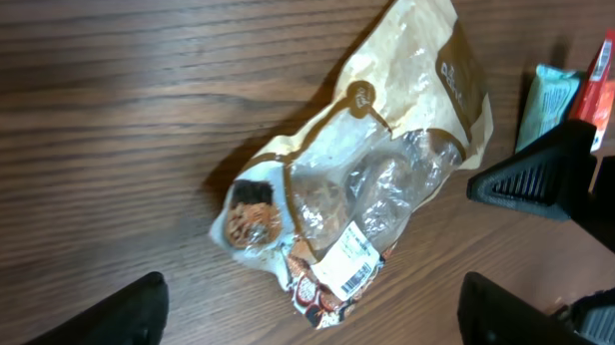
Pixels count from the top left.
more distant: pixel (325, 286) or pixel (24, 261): pixel (325, 286)
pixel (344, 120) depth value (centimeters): 18
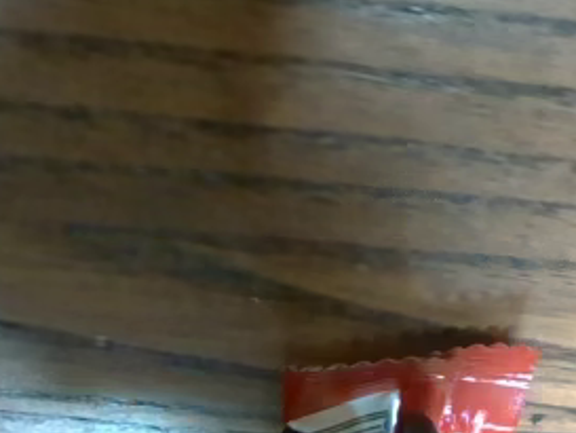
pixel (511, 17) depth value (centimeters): 7
